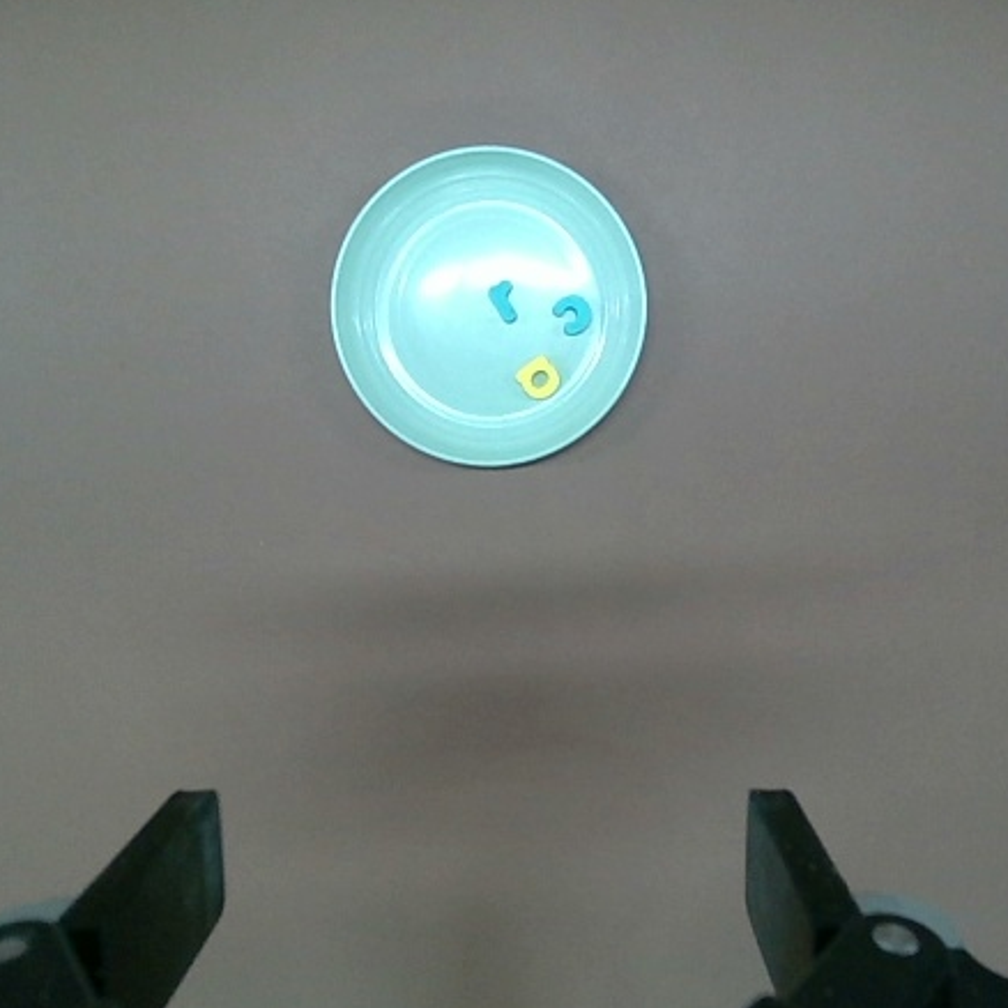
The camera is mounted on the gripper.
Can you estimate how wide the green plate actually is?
Maybe 196 mm.

